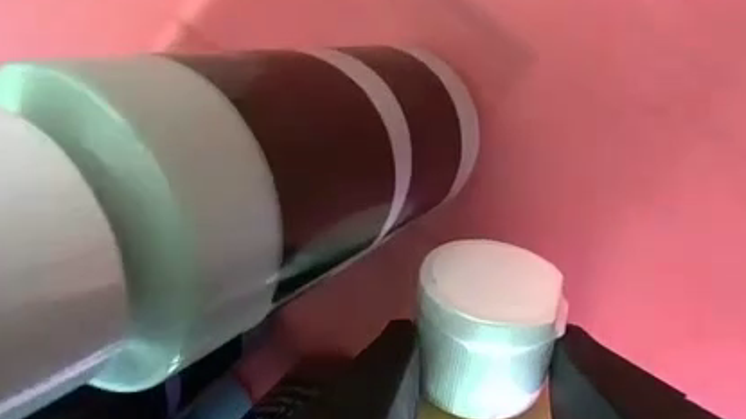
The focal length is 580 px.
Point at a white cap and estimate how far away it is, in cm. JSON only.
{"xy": [493, 306], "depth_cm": 9.3}
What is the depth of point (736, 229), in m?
0.108
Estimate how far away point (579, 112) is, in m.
0.110
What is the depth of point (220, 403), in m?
0.156
